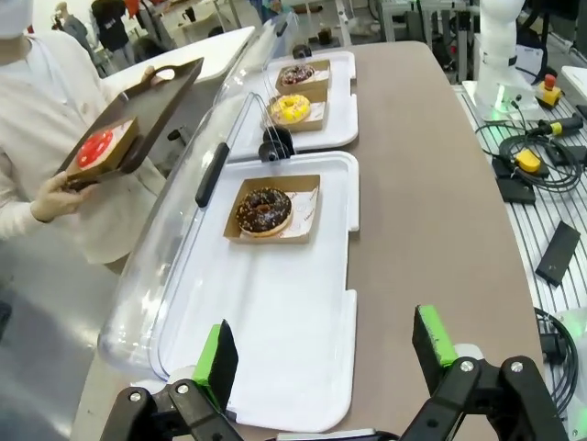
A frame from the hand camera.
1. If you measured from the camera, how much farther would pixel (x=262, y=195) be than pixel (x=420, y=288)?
About 13.7 cm.
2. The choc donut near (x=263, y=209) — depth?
About 53.3 cm.
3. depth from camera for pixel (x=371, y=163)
About 58.8 cm.
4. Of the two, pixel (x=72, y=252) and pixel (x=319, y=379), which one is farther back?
Pixel (x=72, y=252).
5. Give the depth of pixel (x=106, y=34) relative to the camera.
About 326.8 cm.
